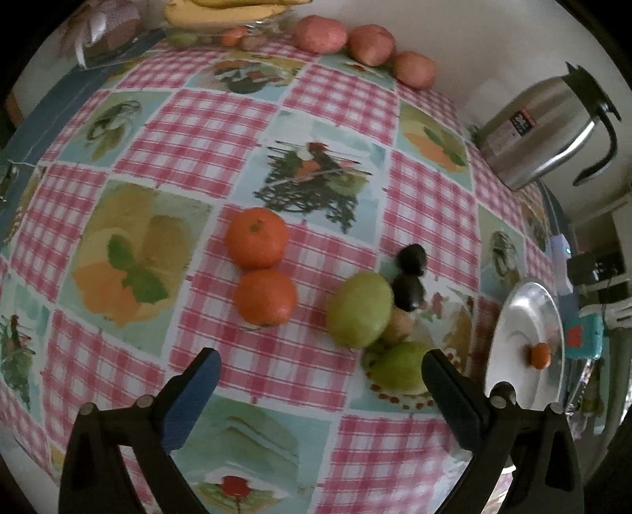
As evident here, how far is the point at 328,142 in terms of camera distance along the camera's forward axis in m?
0.203

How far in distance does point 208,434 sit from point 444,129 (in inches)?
16.92

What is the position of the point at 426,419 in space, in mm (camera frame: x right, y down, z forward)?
(91, 121, 169)

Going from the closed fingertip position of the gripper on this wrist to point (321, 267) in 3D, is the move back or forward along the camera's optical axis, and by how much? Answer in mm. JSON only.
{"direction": "forward", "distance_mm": 44}

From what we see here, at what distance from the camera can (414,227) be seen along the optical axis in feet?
0.675

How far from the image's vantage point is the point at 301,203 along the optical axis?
182 millimetres

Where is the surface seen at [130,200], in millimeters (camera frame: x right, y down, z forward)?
(-153, -63, 144)

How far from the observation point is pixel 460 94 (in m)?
0.300

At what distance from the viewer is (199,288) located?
0.487 ft

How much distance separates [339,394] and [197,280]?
125 mm

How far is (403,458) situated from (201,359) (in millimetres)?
181

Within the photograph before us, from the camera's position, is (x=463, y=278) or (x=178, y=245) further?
(x=463, y=278)

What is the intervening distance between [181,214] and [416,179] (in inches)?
8.69

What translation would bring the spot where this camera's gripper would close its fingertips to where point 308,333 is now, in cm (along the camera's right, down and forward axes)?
(-0.8, 0.3, 3.1)

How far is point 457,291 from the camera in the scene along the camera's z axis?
20.5 centimetres

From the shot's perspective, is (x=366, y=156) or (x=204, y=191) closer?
(x=204, y=191)

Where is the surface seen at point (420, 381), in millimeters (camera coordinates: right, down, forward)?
(64, 66, 138)

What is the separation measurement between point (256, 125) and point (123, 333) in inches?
8.11

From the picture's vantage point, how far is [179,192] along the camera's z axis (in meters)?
0.157

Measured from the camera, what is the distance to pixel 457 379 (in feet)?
0.254

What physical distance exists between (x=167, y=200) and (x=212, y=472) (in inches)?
7.99

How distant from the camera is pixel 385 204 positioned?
202mm

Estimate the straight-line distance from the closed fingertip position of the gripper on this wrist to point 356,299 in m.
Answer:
0.033

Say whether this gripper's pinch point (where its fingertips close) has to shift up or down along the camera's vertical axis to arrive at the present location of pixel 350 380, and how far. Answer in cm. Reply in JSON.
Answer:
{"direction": "down", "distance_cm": 3.8}

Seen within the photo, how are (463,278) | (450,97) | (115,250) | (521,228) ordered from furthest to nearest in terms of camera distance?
(450,97), (521,228), (463,278), (115,250)

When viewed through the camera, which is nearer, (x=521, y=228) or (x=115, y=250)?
(x=115, y=250)

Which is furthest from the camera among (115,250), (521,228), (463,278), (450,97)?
(450,97)
